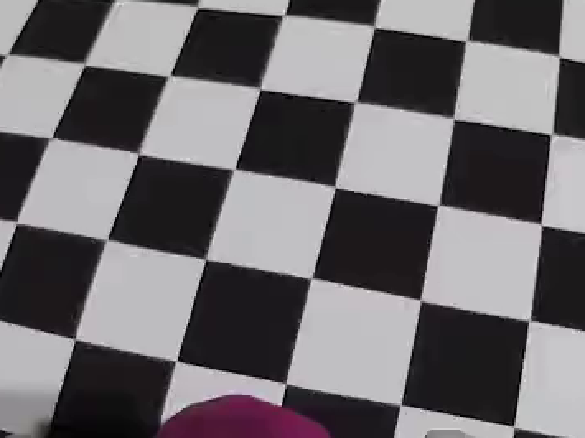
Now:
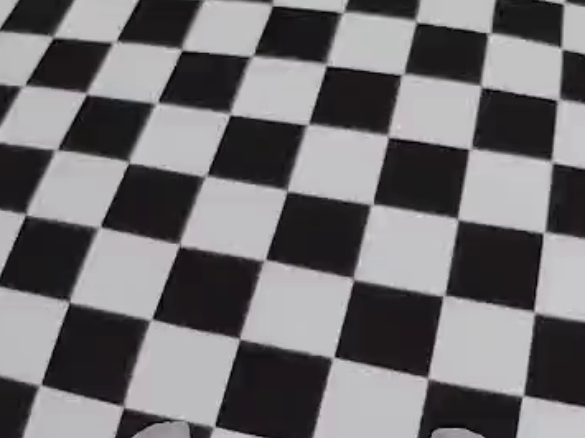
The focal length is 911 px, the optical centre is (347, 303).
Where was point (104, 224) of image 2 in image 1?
[56, 134]
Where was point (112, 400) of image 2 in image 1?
[63, 333]
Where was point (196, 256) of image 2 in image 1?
[158, 166]
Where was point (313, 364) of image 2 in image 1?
[289, 286]
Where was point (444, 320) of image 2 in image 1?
[438, 234]
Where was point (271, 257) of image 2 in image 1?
[241, 165]
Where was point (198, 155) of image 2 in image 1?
[162, 53]
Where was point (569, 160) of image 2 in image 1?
[578, 55]
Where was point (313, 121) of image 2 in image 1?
[290, 11]
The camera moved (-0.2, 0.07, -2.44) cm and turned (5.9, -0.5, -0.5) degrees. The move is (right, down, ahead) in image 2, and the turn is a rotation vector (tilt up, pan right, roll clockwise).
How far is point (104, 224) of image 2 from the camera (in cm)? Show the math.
Same point in image 1: (56, 134)
Lens distortion: too large to triangulate
Depth by eye ≈ 20.5 cm
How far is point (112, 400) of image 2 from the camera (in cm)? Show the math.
Same point in image 1: (63, 333)
Lens distortion: too large to triangulate
Depth by eye ≈ 18.4 cm
